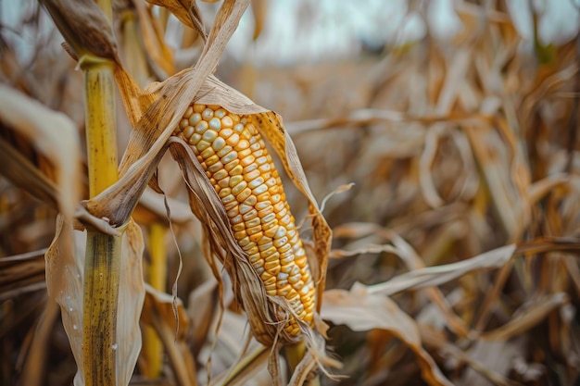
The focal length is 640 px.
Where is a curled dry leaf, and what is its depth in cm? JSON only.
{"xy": [443, 272], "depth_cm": 60.0}
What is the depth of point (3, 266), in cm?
50.9
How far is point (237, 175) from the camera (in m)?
0.430
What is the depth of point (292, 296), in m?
0.460
